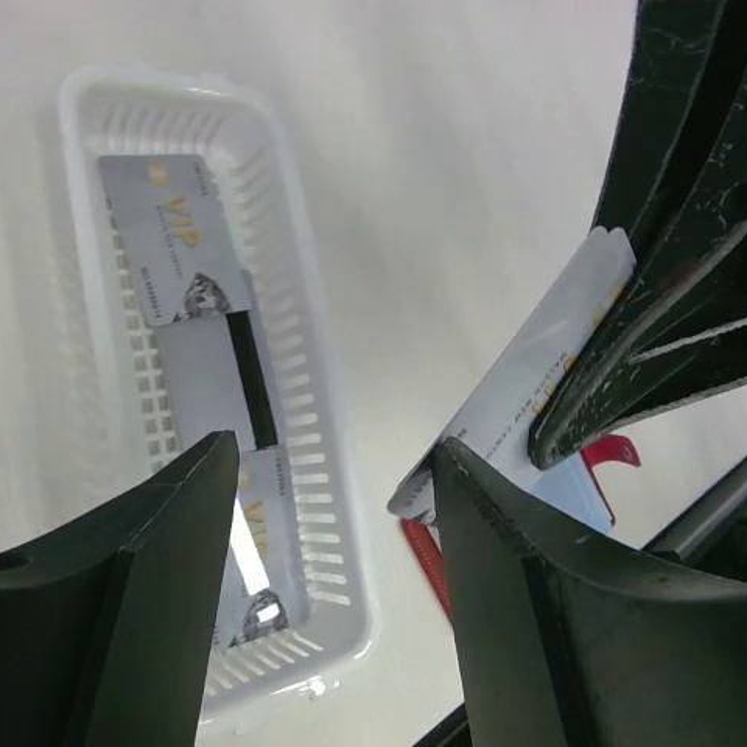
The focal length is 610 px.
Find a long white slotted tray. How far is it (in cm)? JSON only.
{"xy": [117, 109], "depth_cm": 27.2}
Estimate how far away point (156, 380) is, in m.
0.278
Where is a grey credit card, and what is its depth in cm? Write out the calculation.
Position in the image: (168, 217)
Endpoints: (151, 156), (199, 317)
Span in pixels = √((199 − 151)² + (317 − 156)²) = 168 px
Physical span ≈ 8.3 cm
Depth = focal length × physical span / span in pixels = 610 × 8.3 / 168 = 30.1 cm
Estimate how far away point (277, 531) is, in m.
0.297
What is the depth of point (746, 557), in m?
0.477
